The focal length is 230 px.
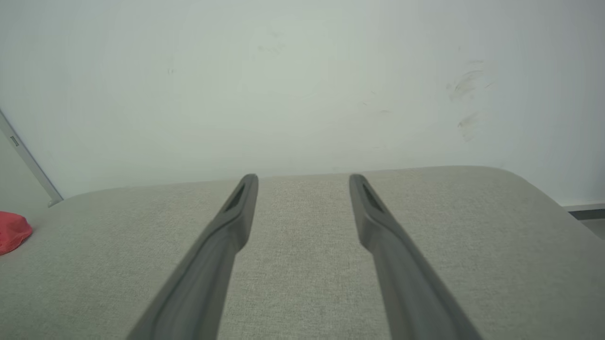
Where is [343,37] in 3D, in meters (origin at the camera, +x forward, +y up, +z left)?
(0.526, 0.302, -0.098)

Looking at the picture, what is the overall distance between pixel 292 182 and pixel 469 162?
20.02 inches

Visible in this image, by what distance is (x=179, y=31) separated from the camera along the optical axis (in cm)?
56.2

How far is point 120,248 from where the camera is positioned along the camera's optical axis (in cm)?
35.7

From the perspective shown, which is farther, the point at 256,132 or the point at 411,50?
the point at 256,132

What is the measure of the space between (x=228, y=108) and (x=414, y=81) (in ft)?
1.592

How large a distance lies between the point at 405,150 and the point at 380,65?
0.236 m

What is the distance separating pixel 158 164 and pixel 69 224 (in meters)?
0.326

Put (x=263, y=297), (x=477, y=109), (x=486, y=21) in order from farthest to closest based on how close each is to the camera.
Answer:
(x=477, y=109)
(x=486, y=21)
(x=263, y=297)

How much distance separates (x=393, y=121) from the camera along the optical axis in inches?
23.60

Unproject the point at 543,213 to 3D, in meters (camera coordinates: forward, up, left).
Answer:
(0.312, -0.066, -0.349)

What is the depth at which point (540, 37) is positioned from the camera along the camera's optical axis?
18.52 inches

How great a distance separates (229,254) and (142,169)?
2.839 ft

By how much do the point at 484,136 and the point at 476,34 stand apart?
25.2 cm

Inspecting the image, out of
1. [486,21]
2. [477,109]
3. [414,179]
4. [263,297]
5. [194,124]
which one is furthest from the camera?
[194,124]

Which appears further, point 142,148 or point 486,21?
point 142,148

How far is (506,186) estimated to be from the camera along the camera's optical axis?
375 millimetres

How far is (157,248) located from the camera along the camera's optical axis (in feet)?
1.131

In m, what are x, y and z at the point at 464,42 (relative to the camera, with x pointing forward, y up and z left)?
(0.499, 0.280, -0.367)

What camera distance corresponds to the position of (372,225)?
78 millimetres

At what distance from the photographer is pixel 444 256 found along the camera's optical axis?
0.876 feet

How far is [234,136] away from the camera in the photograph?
2.206 ft

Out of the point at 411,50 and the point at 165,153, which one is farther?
the point at 165,153
